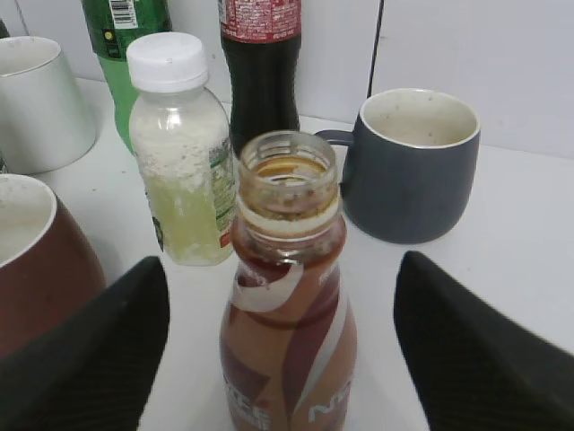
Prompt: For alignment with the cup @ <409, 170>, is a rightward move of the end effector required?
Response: yes

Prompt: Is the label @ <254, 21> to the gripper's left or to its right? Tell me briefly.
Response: The answer is left.

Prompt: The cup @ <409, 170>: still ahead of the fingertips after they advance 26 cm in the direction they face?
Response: no

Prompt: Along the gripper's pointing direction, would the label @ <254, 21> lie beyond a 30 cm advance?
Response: no

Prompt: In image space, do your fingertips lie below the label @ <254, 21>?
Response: Yes.

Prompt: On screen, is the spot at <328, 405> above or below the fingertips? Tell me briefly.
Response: In the frame, the spot at <328, 405> is below the fingertips.

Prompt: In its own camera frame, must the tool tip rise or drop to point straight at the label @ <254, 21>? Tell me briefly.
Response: Needs to go up.

